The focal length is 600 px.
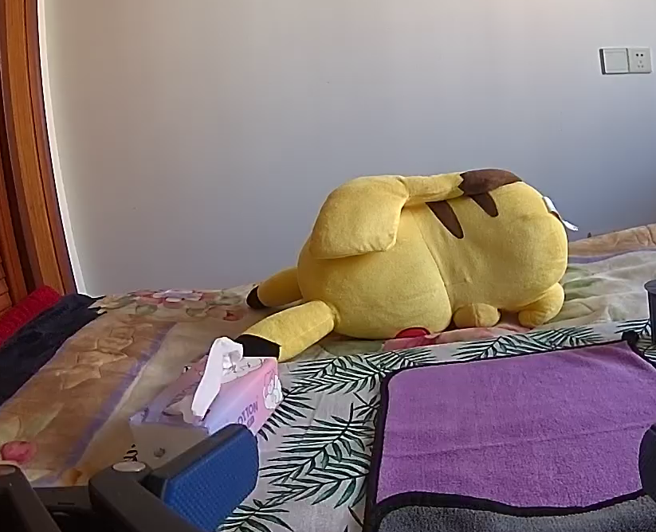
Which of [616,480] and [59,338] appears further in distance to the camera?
[59,338]

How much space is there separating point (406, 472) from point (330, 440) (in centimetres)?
9.6

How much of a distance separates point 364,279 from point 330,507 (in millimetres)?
398

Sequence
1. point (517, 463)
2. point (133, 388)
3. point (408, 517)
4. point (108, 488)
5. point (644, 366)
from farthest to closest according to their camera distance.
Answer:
point (133, 388) → point (644, 366) → point (517, 463) → point (408, 517) → point (108, 488)

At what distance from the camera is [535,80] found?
5.453 feet

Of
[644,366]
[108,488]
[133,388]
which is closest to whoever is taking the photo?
[108,488]

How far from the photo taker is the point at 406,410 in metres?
0.546

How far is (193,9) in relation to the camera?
173.1 cm

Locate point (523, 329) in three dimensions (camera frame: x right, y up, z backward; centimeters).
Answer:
(27.1, -8.9, -79.5)

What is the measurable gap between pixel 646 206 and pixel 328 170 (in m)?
1.018

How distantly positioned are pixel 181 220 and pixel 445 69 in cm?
95.5

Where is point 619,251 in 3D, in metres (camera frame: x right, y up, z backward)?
(0.529, 0.031, -0.992)

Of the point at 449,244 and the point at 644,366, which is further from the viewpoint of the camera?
the point at 449,244

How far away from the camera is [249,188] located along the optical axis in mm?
1849

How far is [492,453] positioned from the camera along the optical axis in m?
0.447

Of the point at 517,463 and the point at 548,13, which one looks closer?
the point at 517,463

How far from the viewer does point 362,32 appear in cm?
169.3

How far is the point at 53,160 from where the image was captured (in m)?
1.872

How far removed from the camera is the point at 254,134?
1806mm

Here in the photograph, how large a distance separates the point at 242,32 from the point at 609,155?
1.207m

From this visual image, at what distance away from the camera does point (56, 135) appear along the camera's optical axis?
1.889 m

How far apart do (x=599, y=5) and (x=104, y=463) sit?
5.821ft

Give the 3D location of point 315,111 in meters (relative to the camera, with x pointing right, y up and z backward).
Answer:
(-0.049, 0.465, -1.768)
